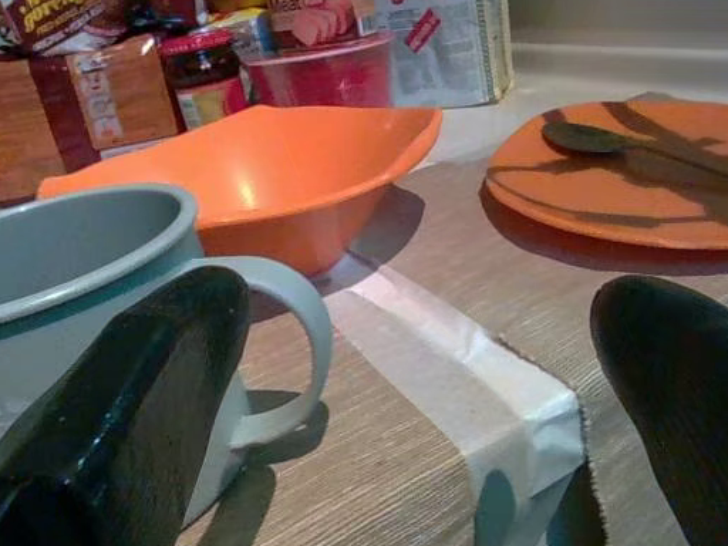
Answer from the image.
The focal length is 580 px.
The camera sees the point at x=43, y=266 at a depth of 18.1 cm.
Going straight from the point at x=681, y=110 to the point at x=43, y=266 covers 38.9 cm.
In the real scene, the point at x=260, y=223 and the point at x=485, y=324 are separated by 9.4 cm, point to point.
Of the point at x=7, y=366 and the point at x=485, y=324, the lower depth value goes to the point at x=7, y=366.
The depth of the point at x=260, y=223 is 21.0 cm.
